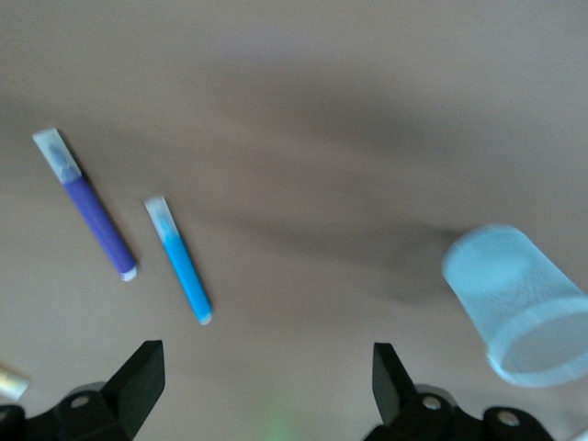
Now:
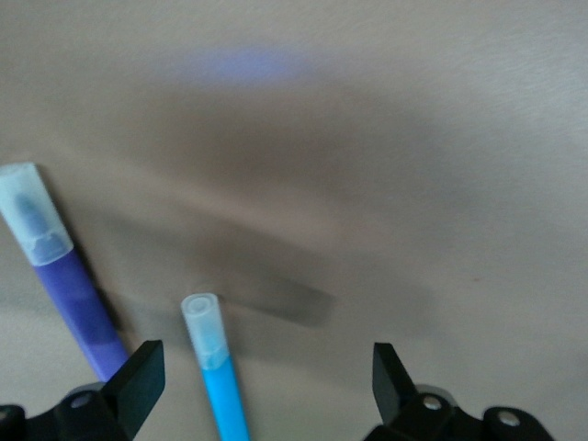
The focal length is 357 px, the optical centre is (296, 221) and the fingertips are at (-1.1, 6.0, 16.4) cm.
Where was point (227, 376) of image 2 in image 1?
[182, 252]
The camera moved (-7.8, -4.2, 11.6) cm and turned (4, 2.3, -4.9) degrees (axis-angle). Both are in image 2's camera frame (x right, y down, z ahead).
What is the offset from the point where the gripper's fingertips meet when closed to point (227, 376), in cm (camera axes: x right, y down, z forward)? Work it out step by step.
In image 1: (182, 252)
Lens distortion: small
Corrected for the turn = (182, 252) rotated by (-4, -2.3, 4.9) degrees = (162, 267)
Parallax in y = 267 - 376 = -109 px
Pixels from centre = 267 - 221 = 46 px
Depth = (focal length * move down - pixels from centre * move ahead) / parallax = (357 * (-4.2) - 46 * 11.6) / (-109) = (-1499.4 - 533.6) / (-109) = -2033 / (-109) = 18.7 cm
Right of the camera = (x - centre x) * depth / focal length = (227 - 296) * 18.7 / 357 = -3.6 cm
Down from the camera = (y - centre y) * depth / focal length = (376 - 221) * 18.7 / 357 = 8.1 cm
From the fingertips = (right, down, depth) - fingertips = (-3.6, 8.1, 18.7) - (-1.1, 6.0, 16.4) = (-2.5, 2.1, 2.3) cm
Between the fingers? no
